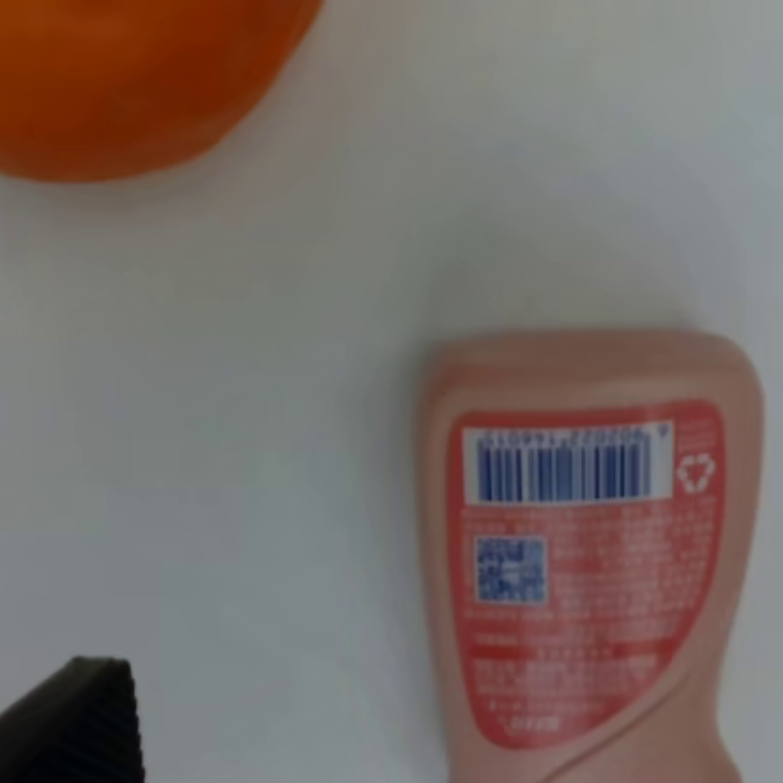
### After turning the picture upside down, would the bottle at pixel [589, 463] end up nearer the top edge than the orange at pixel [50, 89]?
yes

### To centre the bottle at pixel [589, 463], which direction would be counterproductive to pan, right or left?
left

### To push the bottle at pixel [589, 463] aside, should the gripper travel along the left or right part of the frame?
right

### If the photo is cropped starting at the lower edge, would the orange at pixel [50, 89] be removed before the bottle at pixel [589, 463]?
no

